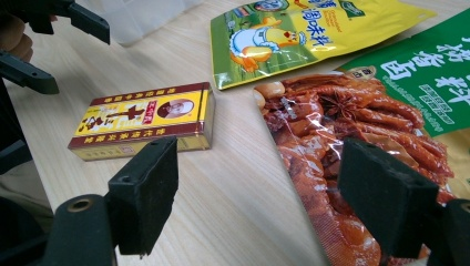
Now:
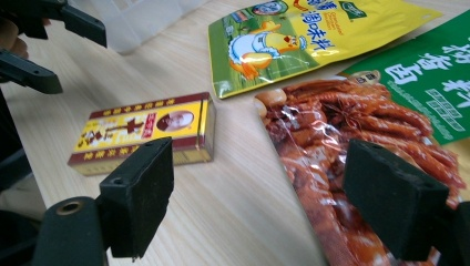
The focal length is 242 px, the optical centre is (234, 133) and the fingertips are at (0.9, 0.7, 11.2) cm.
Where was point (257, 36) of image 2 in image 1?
[258, 30]
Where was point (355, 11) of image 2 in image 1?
[353, 10]
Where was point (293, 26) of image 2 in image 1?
[293, 22]
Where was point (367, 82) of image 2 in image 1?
[363, 77]
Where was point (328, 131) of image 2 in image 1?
[324, 122]
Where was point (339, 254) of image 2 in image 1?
[331, 236]
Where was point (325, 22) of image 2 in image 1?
[324, 20]
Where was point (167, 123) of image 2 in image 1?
[168, 110]
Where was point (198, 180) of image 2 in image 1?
[196, 166]
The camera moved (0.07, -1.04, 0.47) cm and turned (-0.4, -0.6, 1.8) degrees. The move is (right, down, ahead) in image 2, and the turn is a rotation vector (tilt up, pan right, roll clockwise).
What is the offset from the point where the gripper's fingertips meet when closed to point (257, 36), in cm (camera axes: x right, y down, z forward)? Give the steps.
Match in image 1: (258, 30)
Lens distortion: small
With the camera's turn undone = (258, 30) rotated by (0.4, 0.6, -1.8) degrees = (257, 27)
Parallax in y = 27 - 36 = -9 px, too small to triangulate
Estimated depth ≈ 24.7 cm
Right of the camera = (x - centre x) · depth / focal length = (257 - 234) · 24.7 / 242 = 2.3 cm
Down from the camera = (y - centre y) · depth / focal length = (36 - 133) · 24.7 / 242 = -9.9 cm
Offset = (right, down, depth) - fingertips = (2.3, -9.9, 24.7) - (0.9, 0.7, 11.2) = (1.4, -10.6, 13.5) cm
Would closing now pinch that exact spot? no
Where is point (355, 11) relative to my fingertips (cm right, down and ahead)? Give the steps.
Match in image 1: (353, 10)
Lens distortion: small
With the camera's turn undone = (353, 10) rotated by (0.4, 0.6, -1.8) degrees = (353, 3)
Parallax in y = 3 - 11 = -8 px, too small to triangulate
Estimated depth ≈ 25.0 cm
Right of the camera = (x - centre x) · depth / focal length = (355 - 234) · 25.0 / 242 = 12.5 cm
Down from the camera = (y - centre y) · depth / focal length = (11 - 133) · 25.0 / 242 = -12.6 cm
Offset = (right, down, depth) - fingertips = (12.5, -12.6, 25.0) - (0.9, 0.7, 11.2) = (11.6, -13.3, 13.8) cm
Would closing now pinch that exact spot? no
